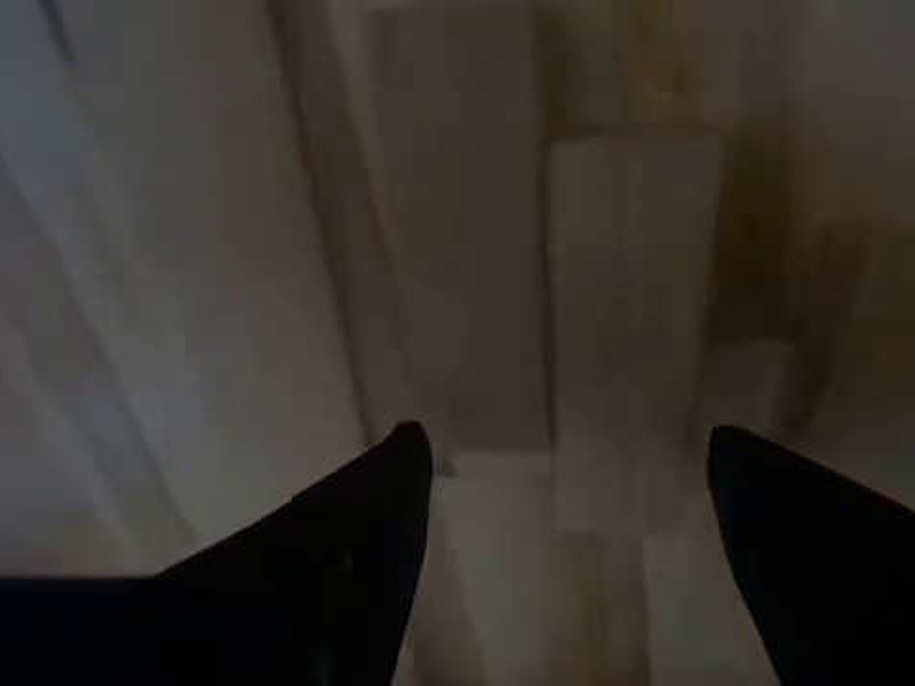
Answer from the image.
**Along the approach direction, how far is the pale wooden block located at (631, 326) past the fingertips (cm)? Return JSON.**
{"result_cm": 1.3}

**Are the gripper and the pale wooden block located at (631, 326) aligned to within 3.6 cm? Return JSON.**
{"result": true}

